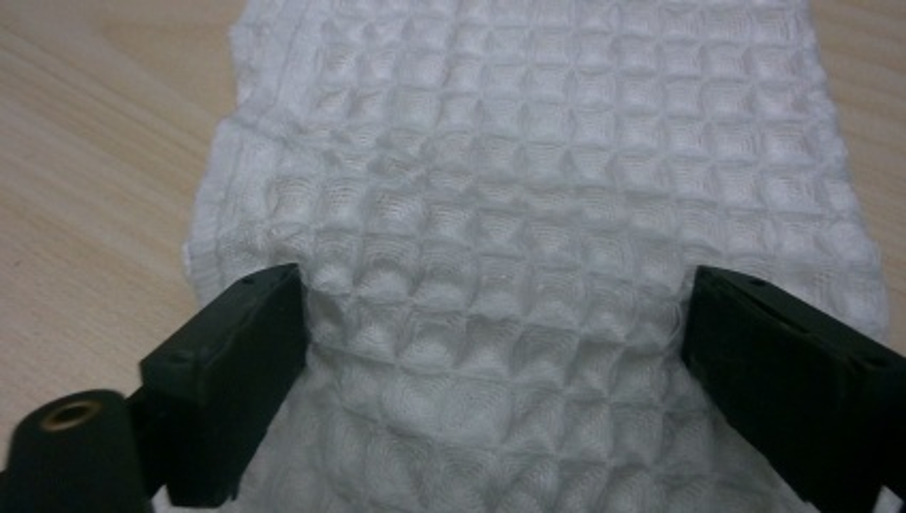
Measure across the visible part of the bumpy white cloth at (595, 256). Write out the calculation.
Physical size ≈ 15.9 cm
Endpoints: (189, 256), (877, 256)
Apparent size = 877 - 189 = 688 px
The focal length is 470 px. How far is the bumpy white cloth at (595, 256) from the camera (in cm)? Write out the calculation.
Depth = focal length × physical size / apparent size = 470 × 15.9 / 688 = 10.9 cm
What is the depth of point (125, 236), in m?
0.116
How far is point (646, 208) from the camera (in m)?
0.109
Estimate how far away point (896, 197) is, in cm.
11.2
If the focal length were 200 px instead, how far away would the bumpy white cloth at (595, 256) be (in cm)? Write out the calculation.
Depth = focal length × physical size / apparent size = 200 × 15.9 / 688 = 4.6 cm
